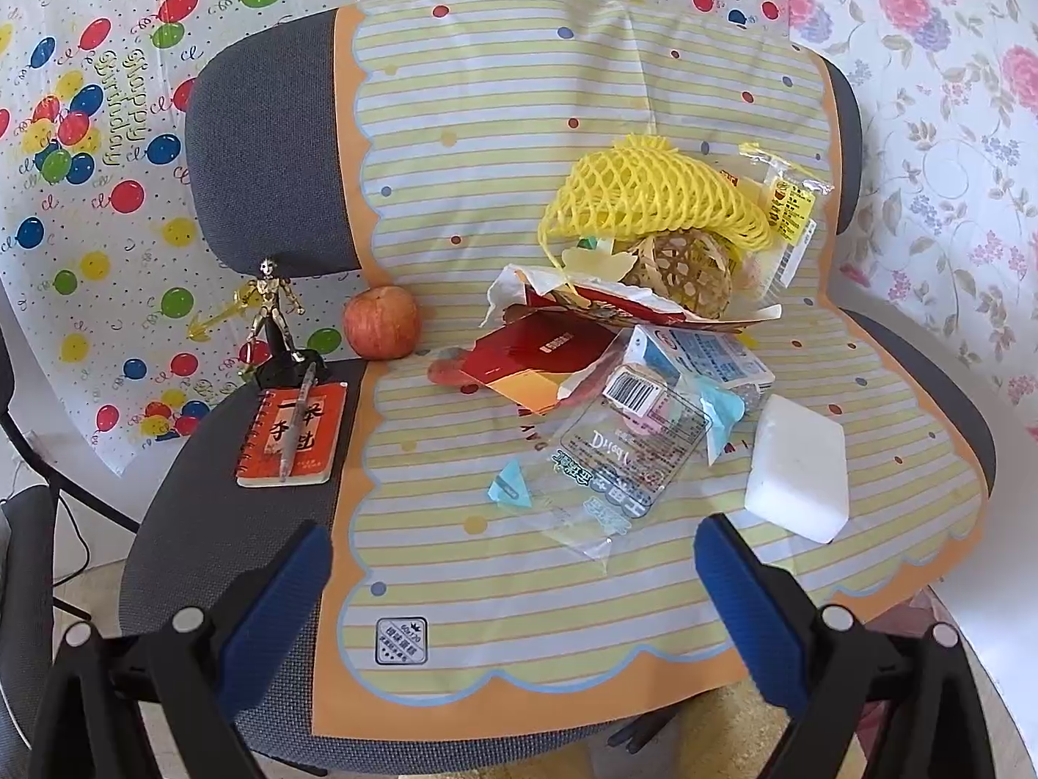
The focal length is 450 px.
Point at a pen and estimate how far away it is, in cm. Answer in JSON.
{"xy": [294, 435], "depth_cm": 31.8}
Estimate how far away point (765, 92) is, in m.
0.366
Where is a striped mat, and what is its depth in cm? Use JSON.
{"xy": [514, 603], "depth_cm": 23.2}
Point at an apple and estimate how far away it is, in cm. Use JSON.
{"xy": [382, 321], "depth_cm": 39.3}
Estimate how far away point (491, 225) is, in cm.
39.7
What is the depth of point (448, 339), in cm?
45.7
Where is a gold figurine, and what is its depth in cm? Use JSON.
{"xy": [272, 310], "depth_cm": 37.1}
